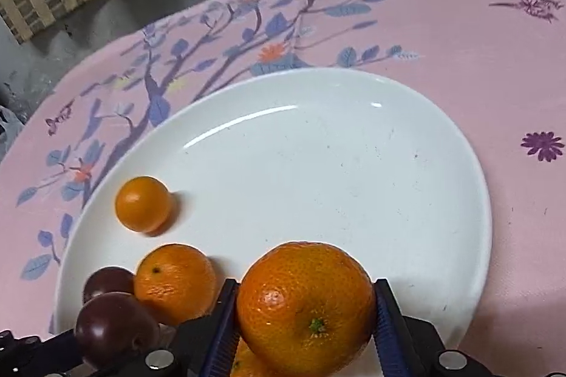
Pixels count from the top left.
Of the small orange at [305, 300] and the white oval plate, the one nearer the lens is the small orange.
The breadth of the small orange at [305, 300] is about 0.041 m.
